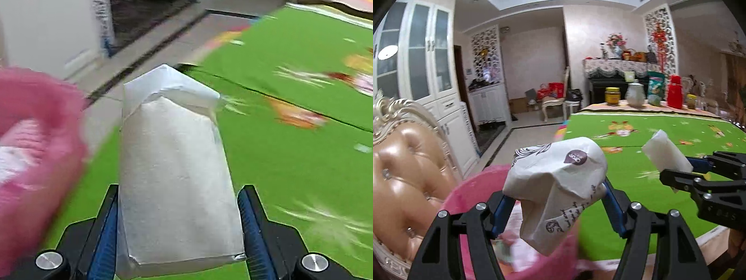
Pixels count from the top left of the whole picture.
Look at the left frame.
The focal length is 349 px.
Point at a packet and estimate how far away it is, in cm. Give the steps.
Pixel: (171, 173)
Opposite edges: (118, 175), (227, 163)
Span in the image = √((227 - 118)² + (175 - 163)²) = 110 px
Real span ≈ 3.6 cm
Depth = focal length × real span / span in the image = 349 × 3.6 / 110 = 11.4 cm
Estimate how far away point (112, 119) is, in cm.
170.8
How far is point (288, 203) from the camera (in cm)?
25.1
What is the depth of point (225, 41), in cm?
50.5
